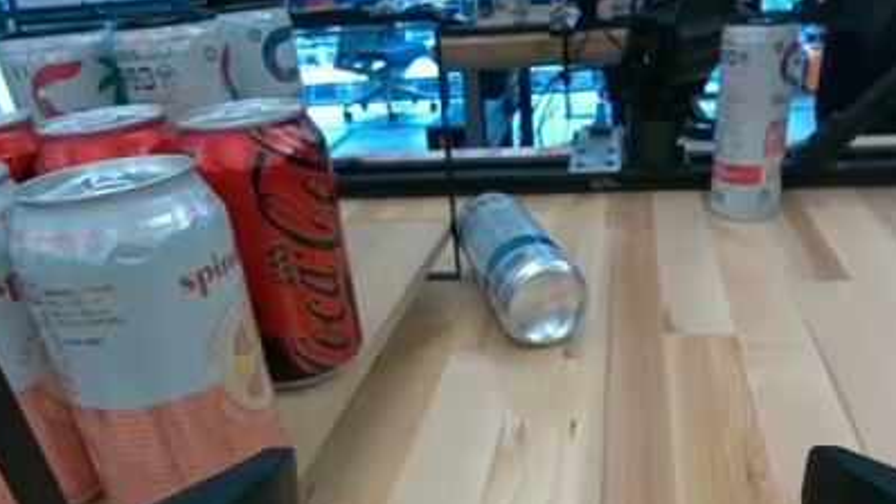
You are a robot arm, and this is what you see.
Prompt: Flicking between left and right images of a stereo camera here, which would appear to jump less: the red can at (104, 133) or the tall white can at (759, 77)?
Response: the tall white can

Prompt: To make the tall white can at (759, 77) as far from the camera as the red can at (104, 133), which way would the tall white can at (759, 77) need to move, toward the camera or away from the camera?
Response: toward the camera

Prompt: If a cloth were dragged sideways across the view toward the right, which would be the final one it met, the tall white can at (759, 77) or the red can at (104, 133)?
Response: the tall white can

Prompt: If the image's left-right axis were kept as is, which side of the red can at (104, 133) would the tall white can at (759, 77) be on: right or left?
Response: right

